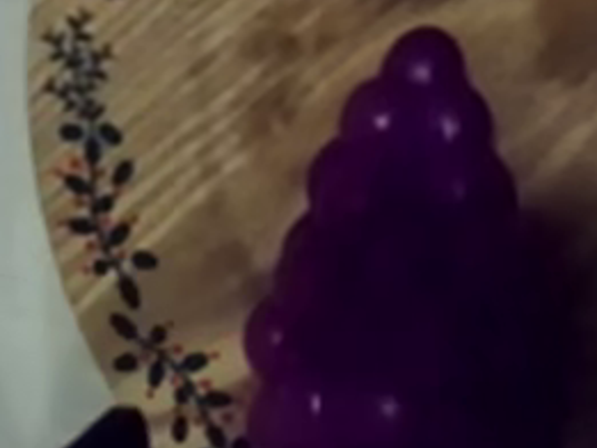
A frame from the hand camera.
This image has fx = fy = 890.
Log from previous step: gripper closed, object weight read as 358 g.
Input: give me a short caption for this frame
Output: Purple grape bunch on a decorated wooden surface
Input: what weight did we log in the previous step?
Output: 358 g
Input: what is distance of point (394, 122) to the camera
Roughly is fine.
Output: 18 cm.
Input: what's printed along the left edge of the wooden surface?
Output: dark leafy sprigs with red accents
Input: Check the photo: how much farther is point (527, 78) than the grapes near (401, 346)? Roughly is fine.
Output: 3 cm.
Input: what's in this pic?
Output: A shiny purple bunch of what look like toy grapes is on a round wood-grain surface decorated with a sprig design, with a pale surface at the left edge.
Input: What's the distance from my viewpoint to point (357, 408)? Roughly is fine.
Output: 17 cm.
